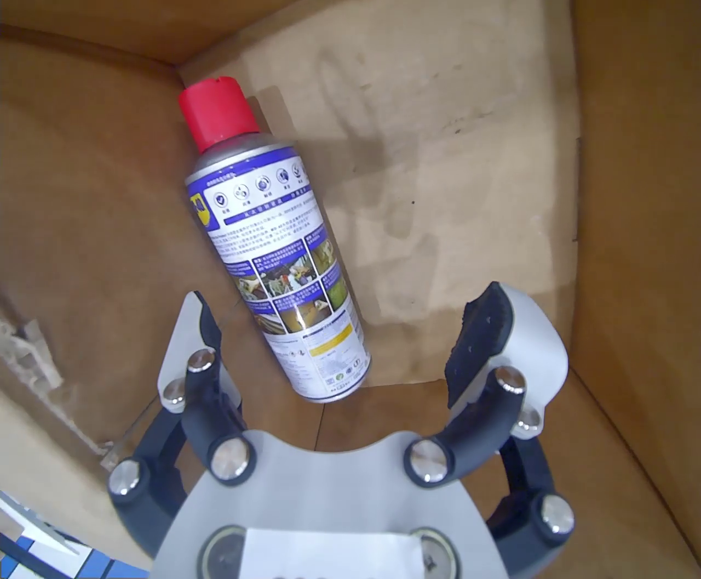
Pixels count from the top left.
[request] Hey, how wide's the spray can?
(1) 6 centimeters (2) 4 centimeters
[reply] 1
[request] Okay, and how long is the spray can?
(1) 19 centimeters (2) 4 centimeters (3) 9 centimeters (4) 2 centimeters
[reply] 1
[request] distance the box seen at x=465, y=136 and the spray can seen at x=273, y=253
(1) 9 centimeters (2) 13 centimeters (3) 27 centimeters (4) 19 centimeters
[reply] 2
